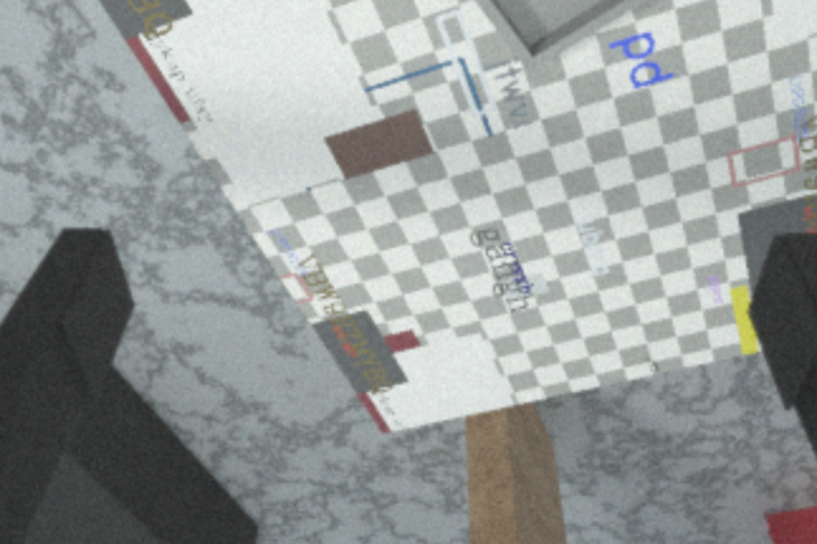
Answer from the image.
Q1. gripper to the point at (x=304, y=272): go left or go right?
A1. The answer is left.

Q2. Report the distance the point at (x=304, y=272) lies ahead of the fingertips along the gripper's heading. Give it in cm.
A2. Around 23.2 centimeters forward.

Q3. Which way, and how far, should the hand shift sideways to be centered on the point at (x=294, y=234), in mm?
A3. My estimate is 73 millimeters left.

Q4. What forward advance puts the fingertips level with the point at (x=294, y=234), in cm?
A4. 23.3 centimeters more.

